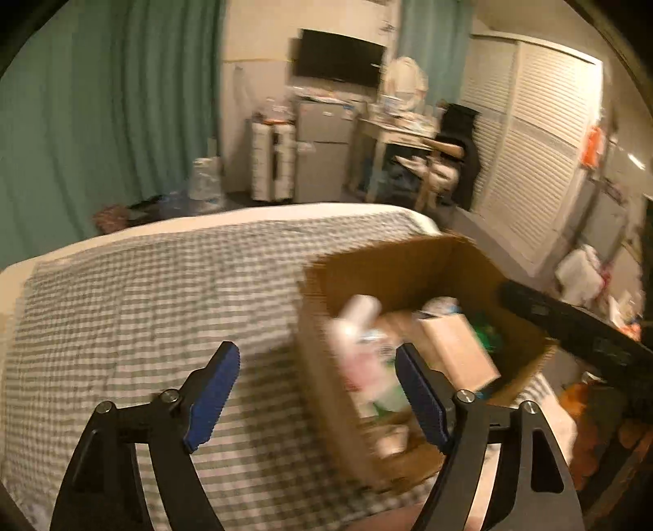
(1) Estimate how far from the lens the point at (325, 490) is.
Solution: As far as I can tell, the point at (325, 490) is 209 millimeters from the camera.
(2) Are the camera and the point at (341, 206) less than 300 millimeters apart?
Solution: No
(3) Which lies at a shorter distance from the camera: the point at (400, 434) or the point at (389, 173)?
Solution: Between the point at (400, 434) and the point at (389, 173), the one closer to the camera is the point at (400, 434).
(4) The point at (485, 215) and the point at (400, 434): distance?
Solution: The Euclidean distance from the point at (485, 215) to the point at (400, 434) measures 2376 millimeters.
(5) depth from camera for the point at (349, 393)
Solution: The estimated depth of the point at (349, 393) from the camera is 161 millimeters.
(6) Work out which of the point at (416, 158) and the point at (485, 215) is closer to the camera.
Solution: From the camera's viewpoint, the closer of the point at (416, 158) and the point at (485, 215) is the point at (416, 158).
